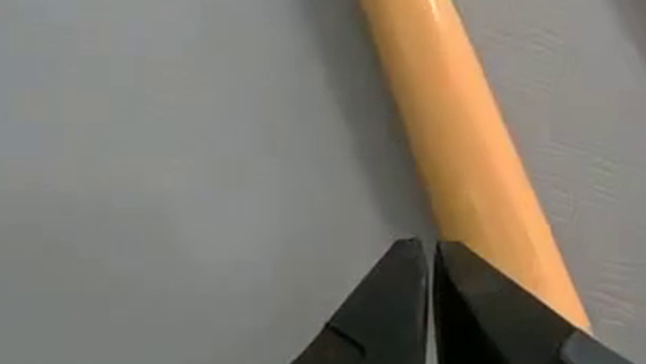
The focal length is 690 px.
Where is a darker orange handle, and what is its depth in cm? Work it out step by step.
Location: (519, 237)
Opposite edges: (409, 136), (495, 100)
Size in pixels = √((495 - 409)² + (136 - 100)²) = 93 px
Physical size ≈ 1.6 cm
Depth = focal length · physical size / size in pixels = 690 · 1.6 / 93 = 11.9 cm
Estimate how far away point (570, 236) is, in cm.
12.4
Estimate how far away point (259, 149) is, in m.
0.126
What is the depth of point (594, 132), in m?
0.127
